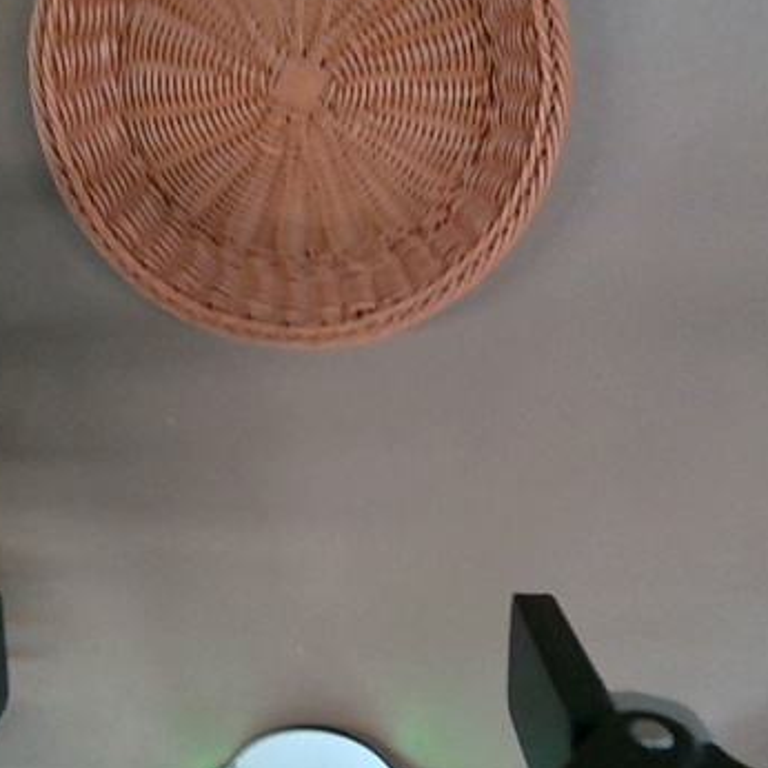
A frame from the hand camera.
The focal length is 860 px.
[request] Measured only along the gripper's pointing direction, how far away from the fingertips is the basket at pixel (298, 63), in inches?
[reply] 14.3 in
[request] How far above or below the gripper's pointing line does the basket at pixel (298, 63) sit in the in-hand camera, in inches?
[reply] 5.9 in up
